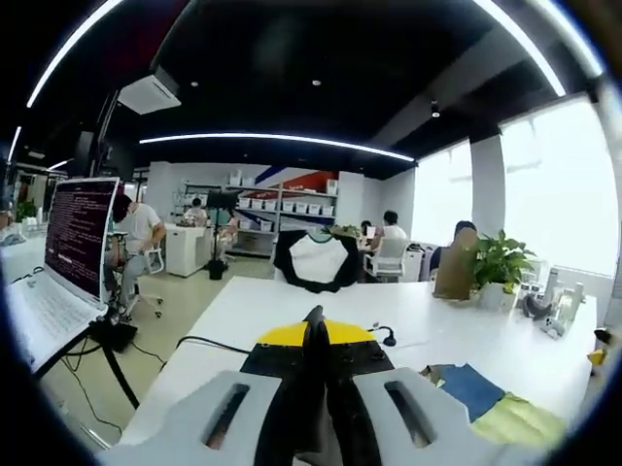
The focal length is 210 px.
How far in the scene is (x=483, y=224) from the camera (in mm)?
2147

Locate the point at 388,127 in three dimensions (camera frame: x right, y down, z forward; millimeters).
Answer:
(1192, -1745, 3000)

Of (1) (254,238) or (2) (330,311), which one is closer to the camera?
(2) (330,311)

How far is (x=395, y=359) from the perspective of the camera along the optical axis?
0.40 meters

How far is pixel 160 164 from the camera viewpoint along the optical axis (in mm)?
4458

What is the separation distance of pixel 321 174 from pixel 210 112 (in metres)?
3.25

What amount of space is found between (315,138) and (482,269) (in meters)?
3.48

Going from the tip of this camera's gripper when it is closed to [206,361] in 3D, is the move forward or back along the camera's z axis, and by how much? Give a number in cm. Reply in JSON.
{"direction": "forward", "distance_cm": 19.4}

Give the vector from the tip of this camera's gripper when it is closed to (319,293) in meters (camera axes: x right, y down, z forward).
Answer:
(0.009, 0.230, 0.756)

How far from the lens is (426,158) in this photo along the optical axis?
12.009ft

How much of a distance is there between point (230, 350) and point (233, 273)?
330.3 cm

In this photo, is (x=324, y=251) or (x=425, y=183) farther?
(x=425, y=183)

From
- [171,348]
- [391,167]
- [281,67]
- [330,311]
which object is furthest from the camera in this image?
[391,167]

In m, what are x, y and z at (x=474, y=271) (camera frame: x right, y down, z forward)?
(0.730, 0.190, 0.730)

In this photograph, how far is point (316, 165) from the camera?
5219 mm

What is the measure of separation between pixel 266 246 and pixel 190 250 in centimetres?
220.3

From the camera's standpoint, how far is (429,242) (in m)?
3.48

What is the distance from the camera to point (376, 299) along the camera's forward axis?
840mm

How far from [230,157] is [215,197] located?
202.2 centimetres

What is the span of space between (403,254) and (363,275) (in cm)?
68.3

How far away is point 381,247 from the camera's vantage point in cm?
264.3

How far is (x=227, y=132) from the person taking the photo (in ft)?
11.21

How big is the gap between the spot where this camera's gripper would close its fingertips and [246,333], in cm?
45.7

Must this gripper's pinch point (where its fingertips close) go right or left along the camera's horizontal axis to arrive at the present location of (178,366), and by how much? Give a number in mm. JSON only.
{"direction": "left", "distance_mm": 279}

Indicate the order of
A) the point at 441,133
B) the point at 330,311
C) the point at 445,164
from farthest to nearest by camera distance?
the point at 445,164, the point at 441,133, the point at 330,311

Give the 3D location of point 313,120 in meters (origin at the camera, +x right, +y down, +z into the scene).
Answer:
(-0.076, -1.876, 3.133)

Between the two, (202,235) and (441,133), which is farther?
(202,235)
